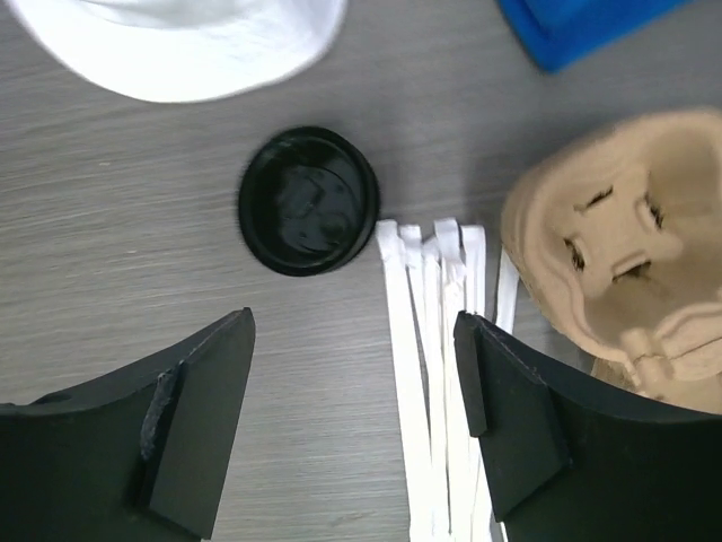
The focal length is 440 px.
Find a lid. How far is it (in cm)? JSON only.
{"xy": [309, 186], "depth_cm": 27.7}
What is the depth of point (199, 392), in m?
0.10
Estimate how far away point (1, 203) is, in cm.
32.2
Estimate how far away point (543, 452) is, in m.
0.08
